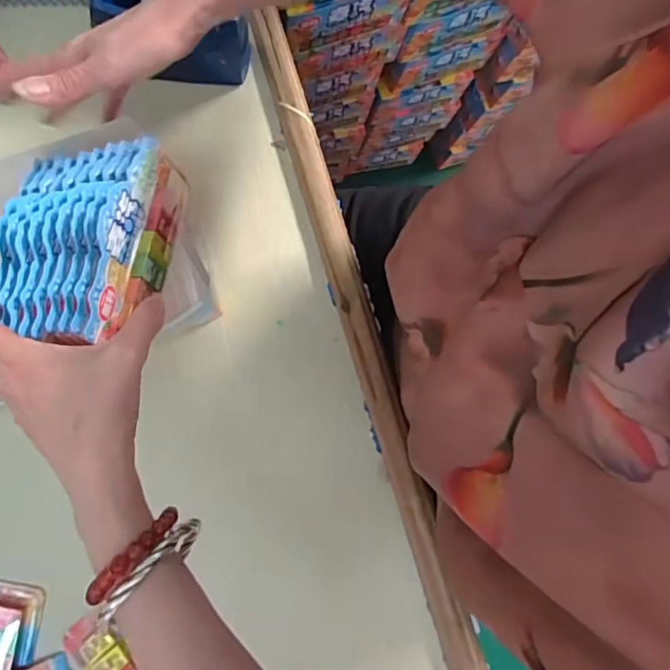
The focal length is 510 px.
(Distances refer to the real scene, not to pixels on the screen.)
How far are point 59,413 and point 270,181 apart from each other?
0.947 feet

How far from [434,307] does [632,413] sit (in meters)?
0.165

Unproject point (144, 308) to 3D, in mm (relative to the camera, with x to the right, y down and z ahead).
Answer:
(-117, -18, 294)

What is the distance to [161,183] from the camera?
323 millimetres

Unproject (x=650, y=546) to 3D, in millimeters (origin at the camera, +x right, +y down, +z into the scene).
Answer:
(112, 74, 219)

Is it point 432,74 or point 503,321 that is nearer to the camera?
point 503,321

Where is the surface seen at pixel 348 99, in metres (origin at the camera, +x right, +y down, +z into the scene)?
(0.018, -0.367, 0.750)

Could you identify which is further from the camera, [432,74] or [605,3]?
[432,74]

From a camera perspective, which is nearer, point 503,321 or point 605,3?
point 605,3

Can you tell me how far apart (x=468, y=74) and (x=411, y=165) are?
33.3 centimetres

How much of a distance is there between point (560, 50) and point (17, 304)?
312 millimetres

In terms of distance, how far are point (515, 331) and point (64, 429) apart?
23.3cm

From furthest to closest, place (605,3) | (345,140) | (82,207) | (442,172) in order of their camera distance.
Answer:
1. (442,172)
2. (345,140)
3. (82,207)
4. (605,3)

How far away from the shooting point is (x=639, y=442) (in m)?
0.208

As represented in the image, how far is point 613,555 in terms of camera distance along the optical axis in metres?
0.226

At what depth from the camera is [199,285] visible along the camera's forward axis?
1.403 feet

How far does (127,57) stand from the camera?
276mm

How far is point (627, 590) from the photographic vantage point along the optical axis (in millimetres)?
217

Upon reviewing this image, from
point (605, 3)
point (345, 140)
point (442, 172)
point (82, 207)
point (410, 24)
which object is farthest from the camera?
point (442, 172)

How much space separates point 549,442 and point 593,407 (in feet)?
0.165

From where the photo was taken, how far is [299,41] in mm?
534

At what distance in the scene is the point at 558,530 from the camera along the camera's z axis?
0.807ft

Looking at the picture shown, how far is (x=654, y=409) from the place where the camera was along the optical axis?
205 millimetres
